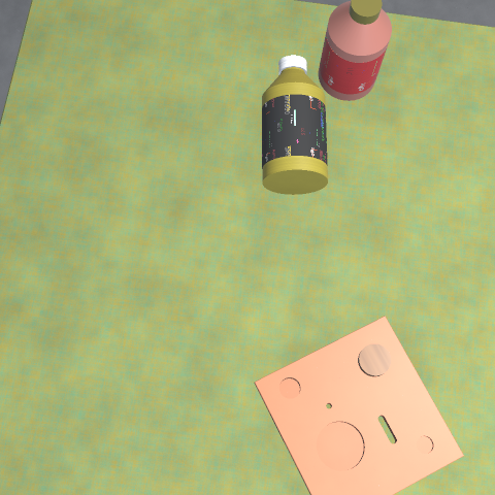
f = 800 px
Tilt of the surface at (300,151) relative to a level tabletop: 6°
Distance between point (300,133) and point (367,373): 24.6 cm
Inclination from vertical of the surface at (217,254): 90°
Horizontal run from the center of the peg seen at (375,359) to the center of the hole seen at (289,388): 8.7 cm
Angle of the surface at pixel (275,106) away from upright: 52°
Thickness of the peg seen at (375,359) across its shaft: 3.1 cm
